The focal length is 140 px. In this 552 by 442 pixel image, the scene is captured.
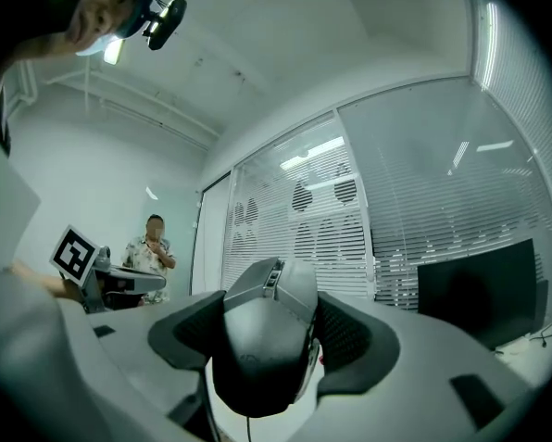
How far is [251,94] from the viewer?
1.54m

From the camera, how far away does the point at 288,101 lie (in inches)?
48.11

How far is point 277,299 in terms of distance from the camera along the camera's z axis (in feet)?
0.28

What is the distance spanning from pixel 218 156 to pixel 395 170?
6.922ft

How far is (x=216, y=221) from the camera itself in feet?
5.19

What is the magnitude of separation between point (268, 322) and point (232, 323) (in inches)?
0.95

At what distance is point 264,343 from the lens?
6.4 cm

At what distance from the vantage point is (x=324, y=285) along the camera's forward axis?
27.60 inches

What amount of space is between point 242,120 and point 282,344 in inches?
90.80

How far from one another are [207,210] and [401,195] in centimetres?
201.3

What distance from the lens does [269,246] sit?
1.01m

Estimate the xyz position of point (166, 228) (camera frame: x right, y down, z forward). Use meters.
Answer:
(-1.460, 0.101, 1.573)

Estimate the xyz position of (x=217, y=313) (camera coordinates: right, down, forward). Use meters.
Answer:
(-0.040, 0.063, 0.080)

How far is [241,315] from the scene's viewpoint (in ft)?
0.26

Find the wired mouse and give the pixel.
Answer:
(260, 351)

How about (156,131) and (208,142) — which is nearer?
(156,131)

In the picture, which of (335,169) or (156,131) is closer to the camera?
(335,169)

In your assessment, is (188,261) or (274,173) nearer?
(274,173)
